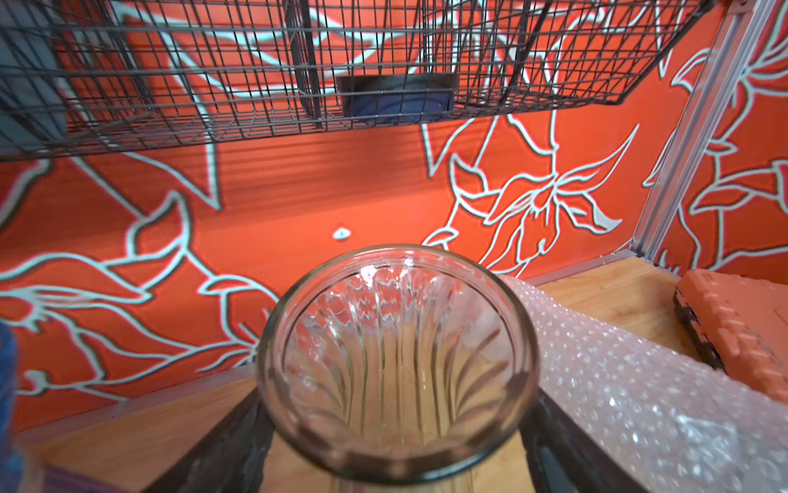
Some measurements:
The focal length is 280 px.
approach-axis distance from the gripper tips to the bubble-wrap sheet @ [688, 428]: 4.1 cm
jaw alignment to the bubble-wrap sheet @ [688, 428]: right 18.0 cm, then down 8.8 cm
